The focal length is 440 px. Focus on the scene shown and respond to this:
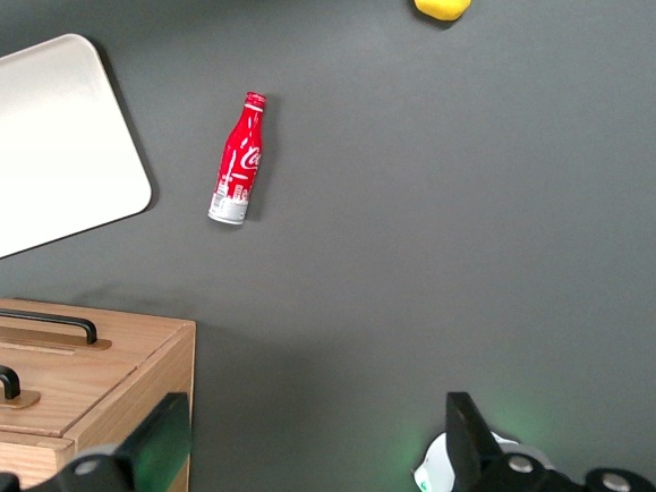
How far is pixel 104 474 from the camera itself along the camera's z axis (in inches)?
3.74

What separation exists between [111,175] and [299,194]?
0.287 metres

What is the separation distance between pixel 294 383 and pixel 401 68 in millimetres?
518

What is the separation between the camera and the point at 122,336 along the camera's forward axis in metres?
0.616

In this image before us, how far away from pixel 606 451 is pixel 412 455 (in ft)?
1.086

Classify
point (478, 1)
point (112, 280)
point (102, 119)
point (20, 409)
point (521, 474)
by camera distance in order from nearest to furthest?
point (521, 474) → point (20, 409) → point (478, 1) → point (102, 119) → point (112, 280)

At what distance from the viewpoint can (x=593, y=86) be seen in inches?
24.28

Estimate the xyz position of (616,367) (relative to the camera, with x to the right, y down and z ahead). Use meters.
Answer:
(0.473, 0.200, 0.693)

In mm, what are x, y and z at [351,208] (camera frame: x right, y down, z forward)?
(36, -58, 664)

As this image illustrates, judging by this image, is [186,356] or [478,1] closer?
[478,1]

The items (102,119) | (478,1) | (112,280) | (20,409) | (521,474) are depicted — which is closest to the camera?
(521,474)

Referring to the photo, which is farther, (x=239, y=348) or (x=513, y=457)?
(x=239, y=348)

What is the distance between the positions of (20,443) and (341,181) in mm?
481

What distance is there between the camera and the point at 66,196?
0.678 meters

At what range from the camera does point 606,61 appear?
610 mm

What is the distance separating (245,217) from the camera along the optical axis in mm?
674

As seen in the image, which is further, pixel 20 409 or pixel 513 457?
pixel 20 409

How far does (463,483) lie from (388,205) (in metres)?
0.568

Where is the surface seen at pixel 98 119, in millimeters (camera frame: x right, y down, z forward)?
(-341, -187, 654)

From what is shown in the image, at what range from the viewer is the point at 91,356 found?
1.794ft

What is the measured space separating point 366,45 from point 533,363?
1.831 ft

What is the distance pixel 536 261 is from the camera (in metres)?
0.667

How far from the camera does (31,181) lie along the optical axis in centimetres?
67.7
